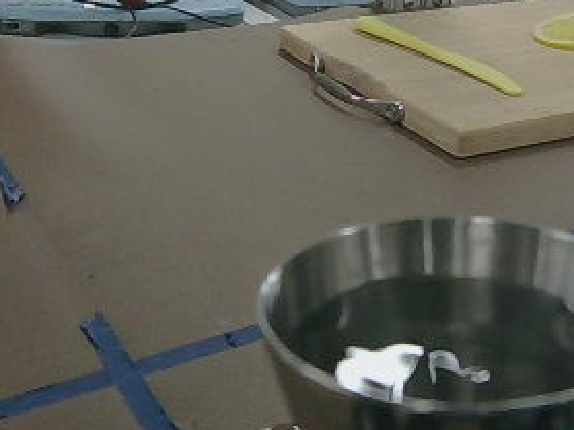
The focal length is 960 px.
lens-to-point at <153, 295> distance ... 414 mm
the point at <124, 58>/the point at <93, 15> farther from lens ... the point at <93, 15>
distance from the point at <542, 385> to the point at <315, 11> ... 1015 mm
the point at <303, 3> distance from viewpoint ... 1163 mm
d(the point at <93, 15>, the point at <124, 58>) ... 409 mm
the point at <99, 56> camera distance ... 701 mm
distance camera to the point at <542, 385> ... 184 mm
